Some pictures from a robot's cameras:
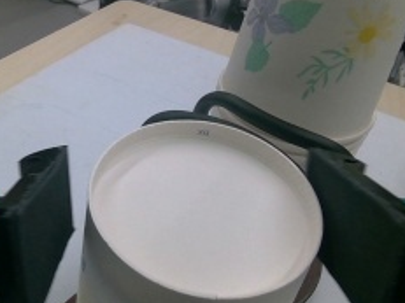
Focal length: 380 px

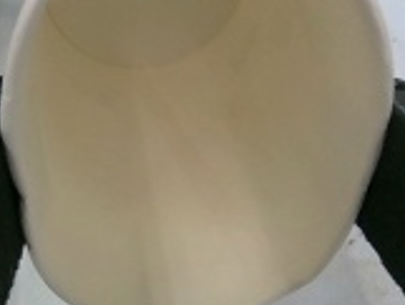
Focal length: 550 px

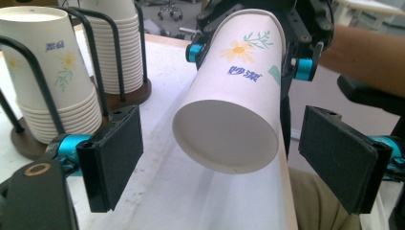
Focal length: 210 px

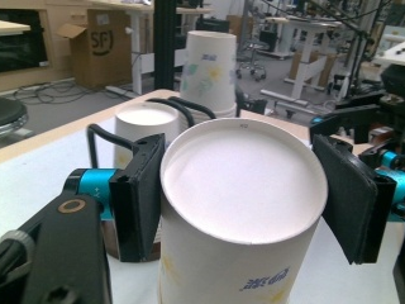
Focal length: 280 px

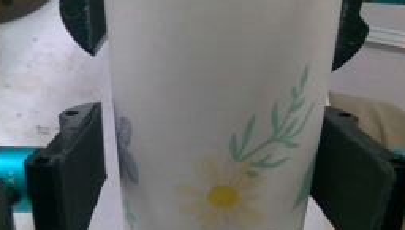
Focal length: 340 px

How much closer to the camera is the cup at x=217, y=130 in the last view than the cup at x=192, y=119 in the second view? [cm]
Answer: 6.9 cm
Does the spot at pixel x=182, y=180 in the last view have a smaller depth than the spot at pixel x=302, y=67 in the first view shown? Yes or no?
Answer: yes
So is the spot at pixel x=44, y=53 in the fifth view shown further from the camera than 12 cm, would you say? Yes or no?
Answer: yes
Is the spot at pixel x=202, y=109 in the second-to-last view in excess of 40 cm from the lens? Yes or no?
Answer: no
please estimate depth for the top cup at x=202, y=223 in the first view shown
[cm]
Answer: 7.7 cm
